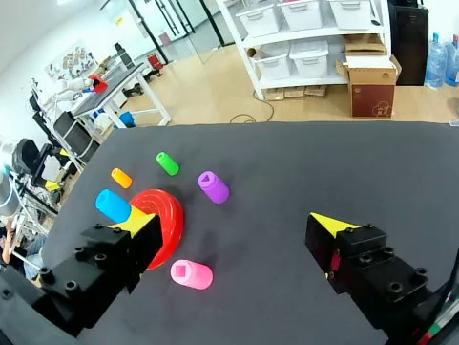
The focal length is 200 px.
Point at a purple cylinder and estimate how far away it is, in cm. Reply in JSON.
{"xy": [210, 182], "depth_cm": 31.4}
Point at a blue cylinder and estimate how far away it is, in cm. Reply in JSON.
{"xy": [111, 204], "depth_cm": 27.5}
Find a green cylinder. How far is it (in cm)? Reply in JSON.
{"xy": [170, 166], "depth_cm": 41.6}
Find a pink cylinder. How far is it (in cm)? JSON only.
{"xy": [191, 274], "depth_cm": 21.4}
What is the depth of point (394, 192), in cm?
22.8
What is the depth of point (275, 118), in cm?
159.3
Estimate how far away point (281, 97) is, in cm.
169.8
